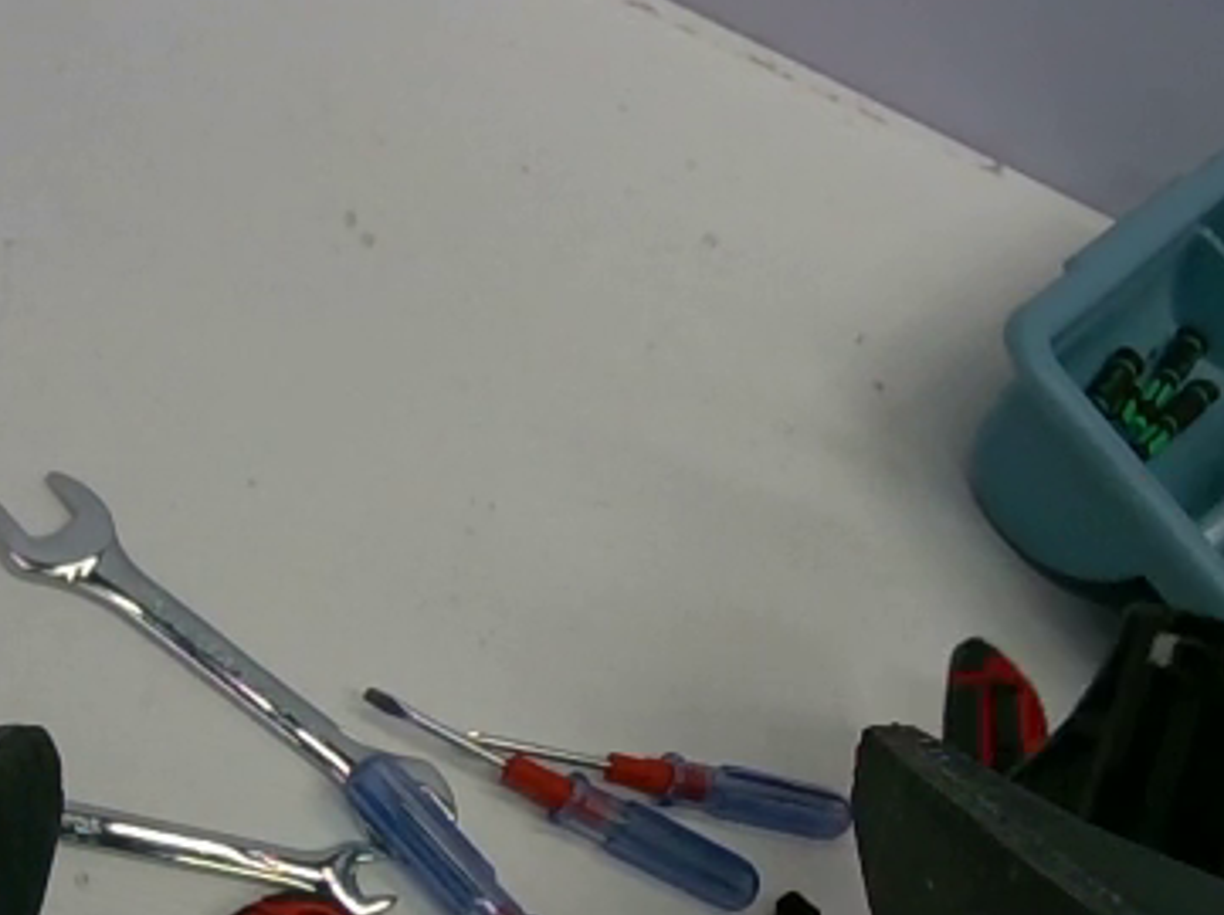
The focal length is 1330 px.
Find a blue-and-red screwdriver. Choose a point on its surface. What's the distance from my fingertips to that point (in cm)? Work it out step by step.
Where the fingertips would meet: pixel (452, 752), depth ≈ 14.9 cm
Blue-and-red screwdriver: pixel (625, 828), depth ≈ 46.8 cm
Ahead = object depth − fingertip depth = 46.8 − 14.9 = 31.9 cm
Right of the fingertips ≈ 4.8 cm
Down from the fingertips ≈ 6.2 cm
Total distance = √(ahead² + right² + down²) = √(31.9² + 4.8² + 6.2²) = 32.8 cm
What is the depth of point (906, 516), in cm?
60.7
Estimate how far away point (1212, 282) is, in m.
0.736
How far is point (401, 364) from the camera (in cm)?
52.4
